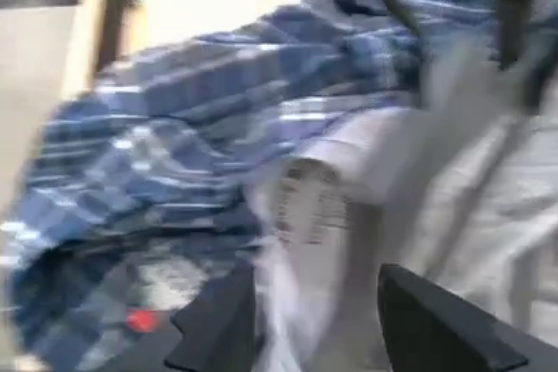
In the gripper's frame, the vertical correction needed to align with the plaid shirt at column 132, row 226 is 5.0 cm down.
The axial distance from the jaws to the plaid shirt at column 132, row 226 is 16.6 cm.
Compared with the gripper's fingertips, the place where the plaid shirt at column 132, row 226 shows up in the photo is higher.
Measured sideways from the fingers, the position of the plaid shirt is 10.7 cm to the left.
